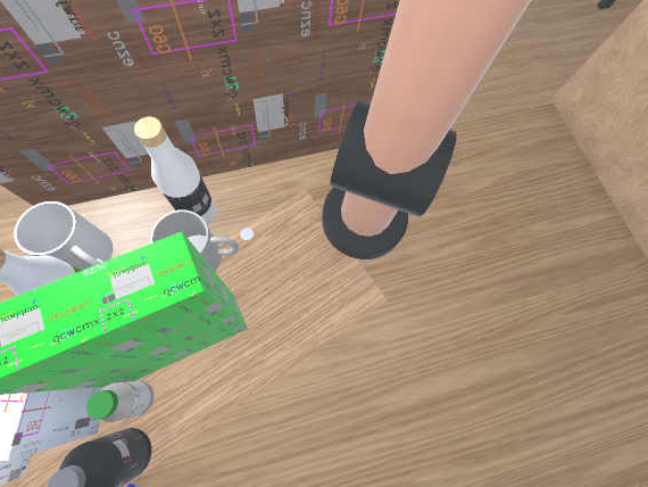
What's the depth to the box located at [96, 324] in m?
0.278
Camera-wise, pixel [199, 229] or the bottle located at [174, 171], which is closer?
bottle located at [174, 171]
Please give distance of the bottle located at [174, 171] from the box located at [96, 324]. I need it in m.
0.241
Which is closer: pixel [495, 34], pixel [39, 406]?
pixel [495, 34]
Estimate the camera's range to pixel [168, 65]. I need it in m.
0.707
Does pixel [198, 333] sit beyond the 0.26 meters mark from the camera?
yes
How far does the camera sit from pixel [72, 421] in m?
0.438
